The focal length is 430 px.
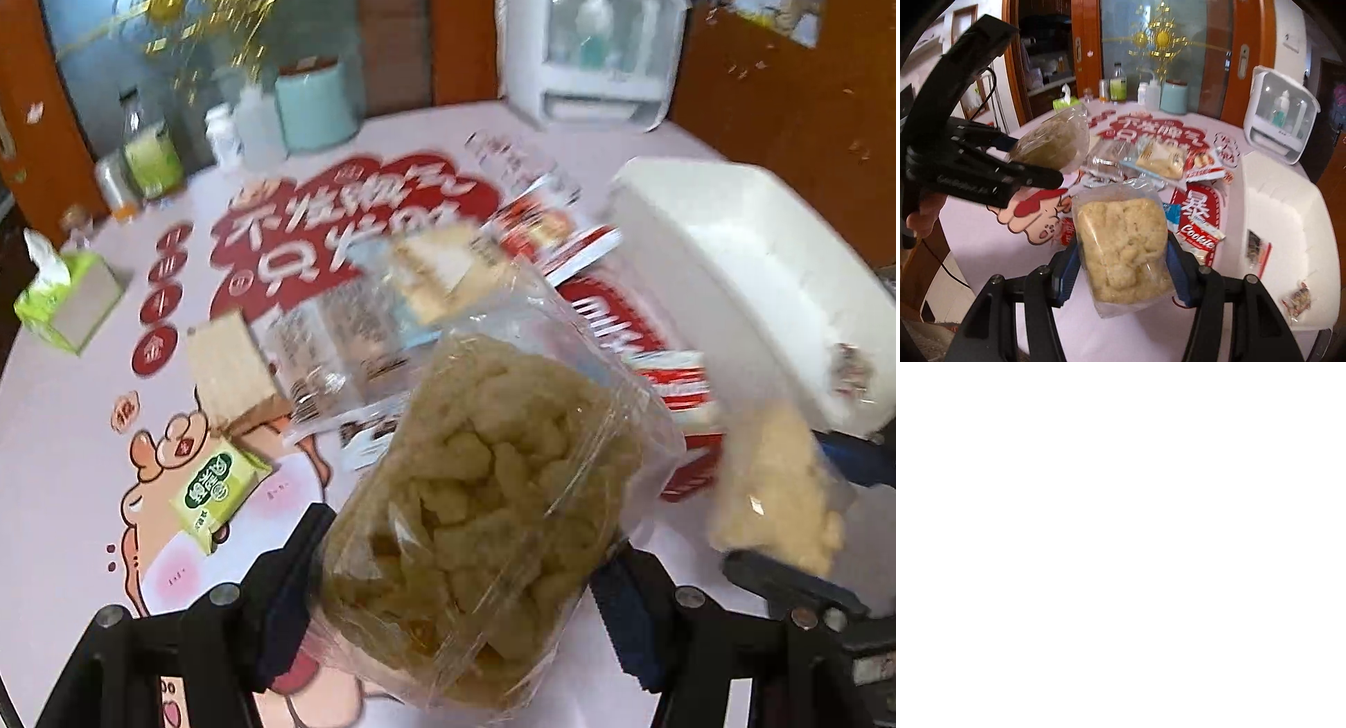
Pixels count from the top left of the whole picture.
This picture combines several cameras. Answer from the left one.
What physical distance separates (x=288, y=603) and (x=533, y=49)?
2.137 feet

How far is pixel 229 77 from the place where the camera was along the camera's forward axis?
0.494 meters

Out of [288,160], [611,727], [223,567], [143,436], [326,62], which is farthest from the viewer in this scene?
[288,160]

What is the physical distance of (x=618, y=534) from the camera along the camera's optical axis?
83mm

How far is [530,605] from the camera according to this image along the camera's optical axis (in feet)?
0.247

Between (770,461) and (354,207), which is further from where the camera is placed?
(354,207)

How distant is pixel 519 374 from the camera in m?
0.089

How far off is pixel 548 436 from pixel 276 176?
1.873ft

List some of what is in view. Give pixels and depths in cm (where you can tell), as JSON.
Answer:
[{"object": "table", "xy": [53, 419]}, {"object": "small green packet", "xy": [219, 495], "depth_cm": 23.1}]

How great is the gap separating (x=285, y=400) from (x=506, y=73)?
618 mm

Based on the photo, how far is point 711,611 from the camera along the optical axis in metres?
0.062

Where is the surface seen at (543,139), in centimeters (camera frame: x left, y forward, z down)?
(-13.8, 55.5, -33.3)

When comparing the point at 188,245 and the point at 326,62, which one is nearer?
the point at 188,245

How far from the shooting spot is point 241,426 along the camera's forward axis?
271 mm

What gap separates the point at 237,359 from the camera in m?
0.300

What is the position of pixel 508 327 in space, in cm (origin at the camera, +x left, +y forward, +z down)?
(-1.4, 9.6, -0.8)

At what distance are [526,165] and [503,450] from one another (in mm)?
505

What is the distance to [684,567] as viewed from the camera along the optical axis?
0.211 metres
